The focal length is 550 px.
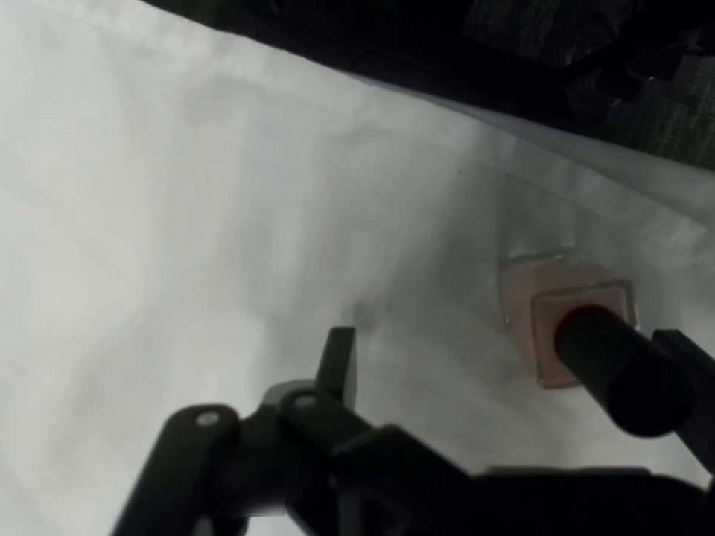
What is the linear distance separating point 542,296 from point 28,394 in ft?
0.571

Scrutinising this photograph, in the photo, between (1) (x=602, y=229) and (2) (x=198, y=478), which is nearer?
(2) (x=198, y=478)

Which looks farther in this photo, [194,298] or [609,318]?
[194,298]

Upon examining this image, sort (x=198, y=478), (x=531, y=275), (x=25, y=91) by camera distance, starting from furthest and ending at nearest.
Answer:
(x=25, y=91) > (x=531, y=275) > (x=198, y=478)

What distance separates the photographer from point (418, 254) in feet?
0.580

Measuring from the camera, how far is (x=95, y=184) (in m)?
0.180

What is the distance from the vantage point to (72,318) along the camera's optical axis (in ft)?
0.623

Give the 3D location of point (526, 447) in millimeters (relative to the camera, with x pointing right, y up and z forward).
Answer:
(60, -63, 187)

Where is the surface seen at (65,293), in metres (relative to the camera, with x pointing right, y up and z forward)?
(-0.095, -0.009, 0.188)

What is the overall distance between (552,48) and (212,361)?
99.6 cm

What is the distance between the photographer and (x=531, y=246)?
0.173 m

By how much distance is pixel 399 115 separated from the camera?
168 mm

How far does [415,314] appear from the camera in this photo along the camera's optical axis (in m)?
0.181

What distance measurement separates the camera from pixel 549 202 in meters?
0.170

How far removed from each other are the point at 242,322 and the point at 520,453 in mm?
107

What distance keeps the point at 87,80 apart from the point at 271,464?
0.432 feet

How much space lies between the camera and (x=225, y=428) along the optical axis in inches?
4.20
